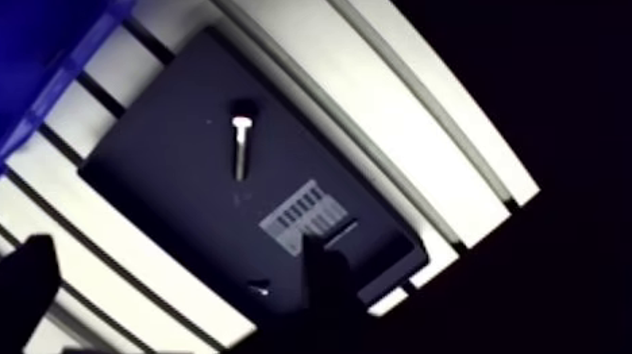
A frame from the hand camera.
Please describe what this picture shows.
A metal bolt and a pale printed label are seen on a dark rectangular object, which rests on a white slotted surface with part of a blue object at the upper left.
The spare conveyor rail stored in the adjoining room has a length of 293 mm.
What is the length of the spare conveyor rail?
293 mm.
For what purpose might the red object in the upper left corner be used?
The object in the upper left corner is blue rather than red, and its purpose is not evident from the photo.
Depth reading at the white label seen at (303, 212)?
Somewhere near 351 mm.
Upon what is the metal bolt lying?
On a dark rectangular object.
